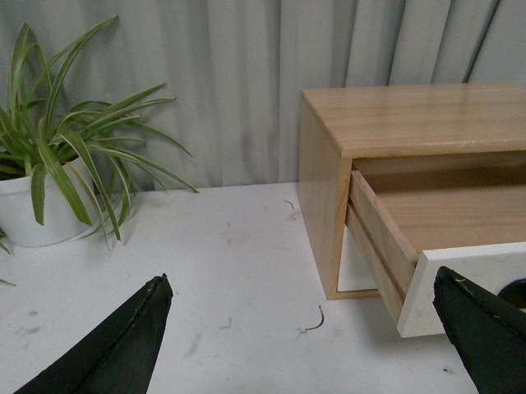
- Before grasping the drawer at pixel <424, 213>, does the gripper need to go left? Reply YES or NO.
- NO
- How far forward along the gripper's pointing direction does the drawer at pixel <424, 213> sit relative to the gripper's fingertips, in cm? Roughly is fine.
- roughly 24 centimeters
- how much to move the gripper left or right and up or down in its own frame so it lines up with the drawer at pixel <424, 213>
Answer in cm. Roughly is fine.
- 18 centimeters to the right, 13 centimeters down
